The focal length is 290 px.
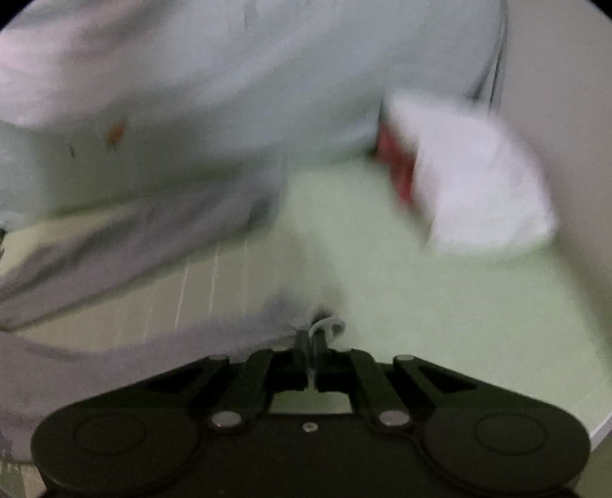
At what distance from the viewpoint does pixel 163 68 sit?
352 mm

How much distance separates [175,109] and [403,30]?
0.416m

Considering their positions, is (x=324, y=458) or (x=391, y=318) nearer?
(x=324, y=458)

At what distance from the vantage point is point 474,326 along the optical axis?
0.240 meters

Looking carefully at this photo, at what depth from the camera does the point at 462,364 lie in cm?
21.1

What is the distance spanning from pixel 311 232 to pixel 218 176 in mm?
250

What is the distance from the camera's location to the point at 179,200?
451 millimetres

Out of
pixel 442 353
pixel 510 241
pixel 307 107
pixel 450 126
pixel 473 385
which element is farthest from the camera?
pixel 307 107

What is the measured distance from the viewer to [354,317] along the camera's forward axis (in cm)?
26.0

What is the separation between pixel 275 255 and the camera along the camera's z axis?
0.331 metres

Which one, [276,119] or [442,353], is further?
[276,119]

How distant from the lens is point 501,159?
34.3 centimetres

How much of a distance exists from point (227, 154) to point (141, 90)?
21.5cm

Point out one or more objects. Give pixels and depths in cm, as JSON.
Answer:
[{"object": "green sheet", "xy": [441, 318], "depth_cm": 25.2}]

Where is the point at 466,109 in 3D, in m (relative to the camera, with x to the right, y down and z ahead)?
(0.293, -0.264, 0.424)

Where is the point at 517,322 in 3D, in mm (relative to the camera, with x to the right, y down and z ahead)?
(223, 74, 235)

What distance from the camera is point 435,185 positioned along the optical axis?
33.5 centimetres

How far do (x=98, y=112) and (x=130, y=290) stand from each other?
32.6cm
